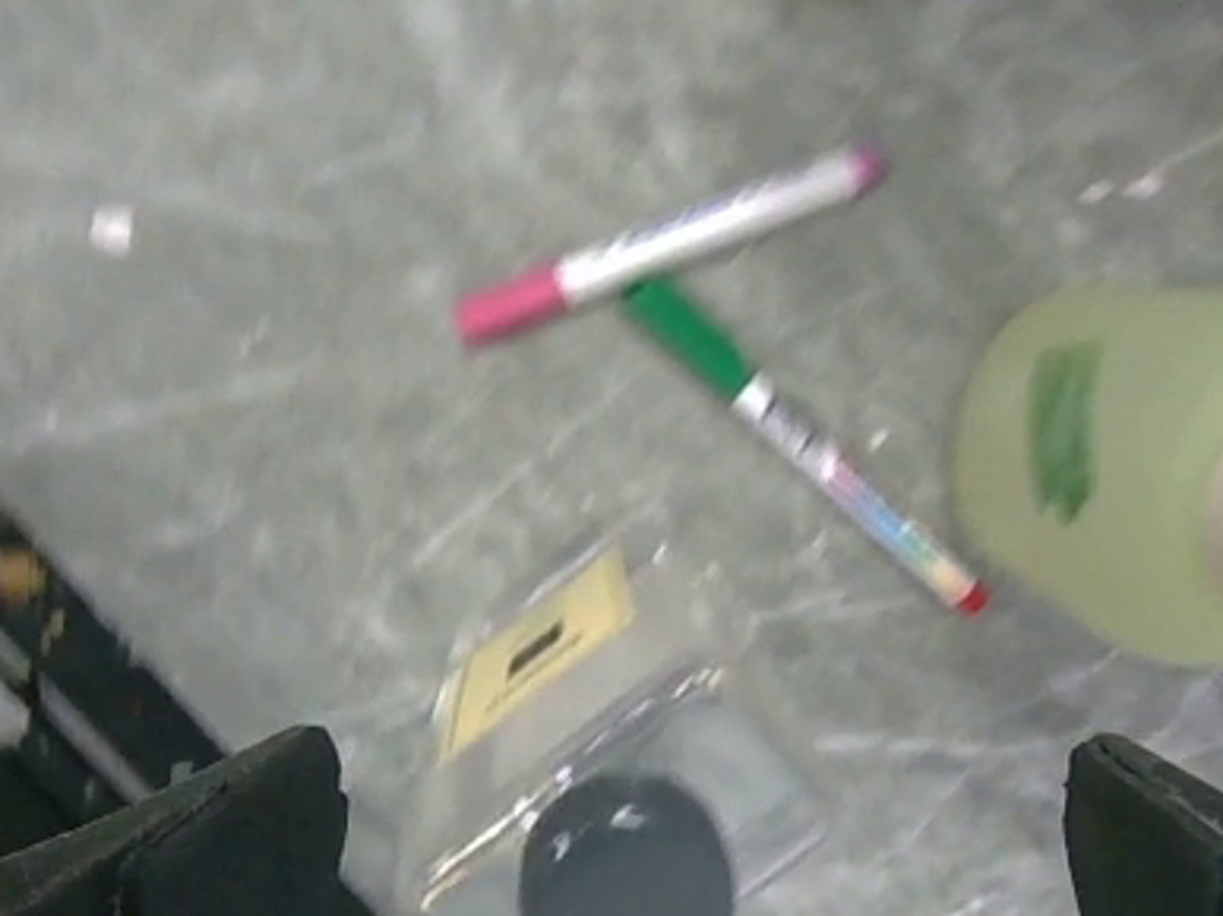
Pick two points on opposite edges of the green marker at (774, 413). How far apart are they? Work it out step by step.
Actual size ≈ 13.9 cm
Edge pixels: (636, 286), (983, 604)
Apparent size = √((983 − 636)² + (604 − 286)²) = 471 px
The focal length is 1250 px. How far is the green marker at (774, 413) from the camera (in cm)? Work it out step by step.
Distance from the camera = focal length × actual size / apparent size = 1250 × 13.9 / 471 = 36.9 cm
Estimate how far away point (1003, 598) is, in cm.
39.1
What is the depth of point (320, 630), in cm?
36.3
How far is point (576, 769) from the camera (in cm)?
21.4
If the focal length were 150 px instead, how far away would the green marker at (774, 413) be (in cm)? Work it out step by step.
Distance from the camera = focal length × actual size / apparent size = 150 × 13.9 / 471 = 4.4 cm
